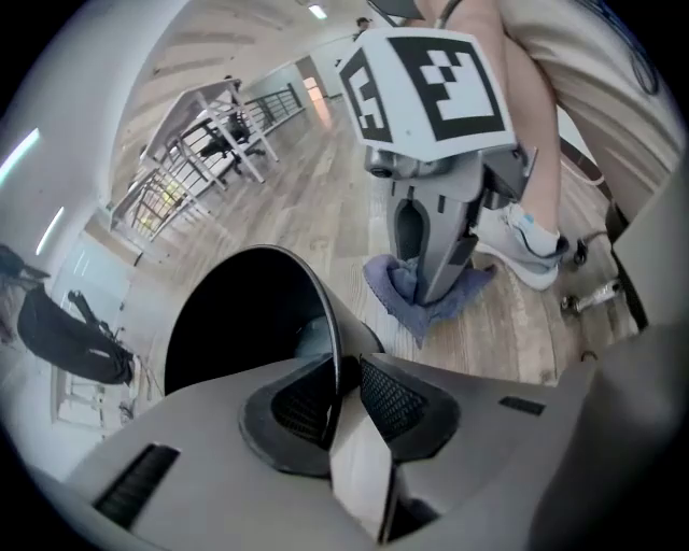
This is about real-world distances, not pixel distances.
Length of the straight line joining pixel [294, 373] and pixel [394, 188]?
17.0 cm.
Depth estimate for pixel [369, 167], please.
11.2 cm.
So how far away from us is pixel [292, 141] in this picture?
139.2 cm.
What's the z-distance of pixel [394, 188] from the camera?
14.5 cm.
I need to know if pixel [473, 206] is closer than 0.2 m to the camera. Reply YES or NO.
YES.
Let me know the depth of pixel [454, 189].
7.8 cm.
